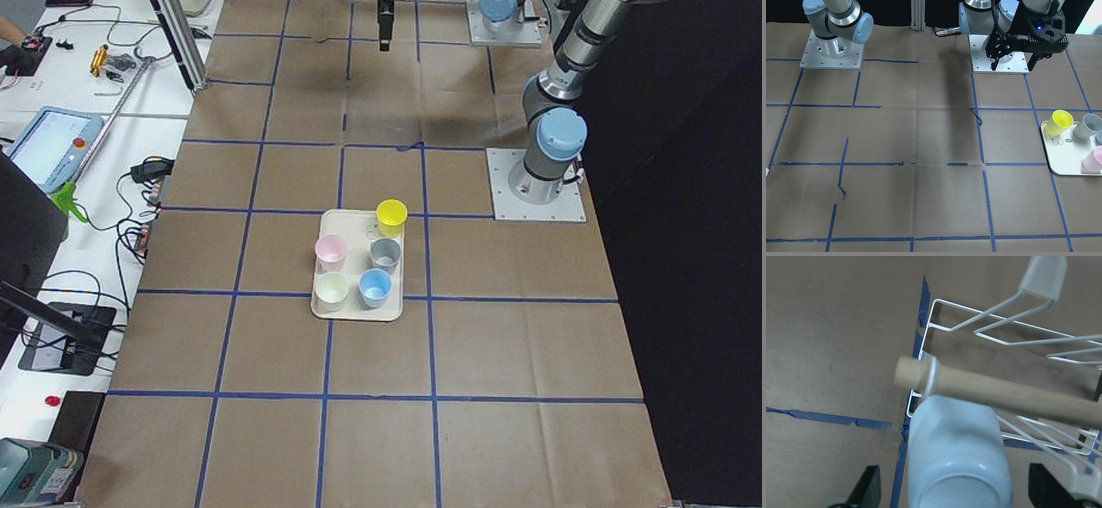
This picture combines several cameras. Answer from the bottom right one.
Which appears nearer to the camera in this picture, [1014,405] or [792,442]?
[1014,405]

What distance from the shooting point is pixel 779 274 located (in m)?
0.253

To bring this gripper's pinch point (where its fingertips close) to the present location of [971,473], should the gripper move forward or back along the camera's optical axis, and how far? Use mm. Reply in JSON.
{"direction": "back", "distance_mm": 36}

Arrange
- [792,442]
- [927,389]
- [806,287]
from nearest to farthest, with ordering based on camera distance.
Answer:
[927,389]
[806,287]
[792,442]

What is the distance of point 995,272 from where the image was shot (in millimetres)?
265

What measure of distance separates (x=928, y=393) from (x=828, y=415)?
0.215 metres

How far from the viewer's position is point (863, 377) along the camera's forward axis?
0.273 meters

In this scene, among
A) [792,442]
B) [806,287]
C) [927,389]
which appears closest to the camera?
[927,389]

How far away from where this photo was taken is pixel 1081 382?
289 millimetres

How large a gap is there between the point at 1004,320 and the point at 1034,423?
0.127 meters

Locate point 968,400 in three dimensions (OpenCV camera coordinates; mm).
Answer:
(14, 9, 106)

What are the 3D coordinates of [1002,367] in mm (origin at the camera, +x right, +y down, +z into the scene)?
(75, -15, 280)

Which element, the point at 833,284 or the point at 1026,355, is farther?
the point at 1026,355

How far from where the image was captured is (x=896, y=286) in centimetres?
26.2

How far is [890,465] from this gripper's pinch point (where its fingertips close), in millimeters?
153

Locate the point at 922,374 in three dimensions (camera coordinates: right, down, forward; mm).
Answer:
(-6, -3, 101)

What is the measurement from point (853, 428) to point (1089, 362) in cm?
28.7

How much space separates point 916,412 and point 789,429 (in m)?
0.175

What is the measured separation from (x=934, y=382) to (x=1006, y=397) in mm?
32

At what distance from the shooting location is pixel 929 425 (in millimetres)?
162

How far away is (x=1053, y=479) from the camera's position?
12.5 centimetres

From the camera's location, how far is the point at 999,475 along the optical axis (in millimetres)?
127

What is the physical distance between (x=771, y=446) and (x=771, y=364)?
94mm

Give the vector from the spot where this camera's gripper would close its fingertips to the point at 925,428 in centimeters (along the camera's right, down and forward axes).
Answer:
(-1.9, -2.8, 0.3)

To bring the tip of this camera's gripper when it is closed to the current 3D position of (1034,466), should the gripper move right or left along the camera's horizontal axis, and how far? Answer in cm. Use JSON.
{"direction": "right", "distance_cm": 4.5}

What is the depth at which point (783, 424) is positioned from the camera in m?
0.276

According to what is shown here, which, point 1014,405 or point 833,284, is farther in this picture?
point 833,284
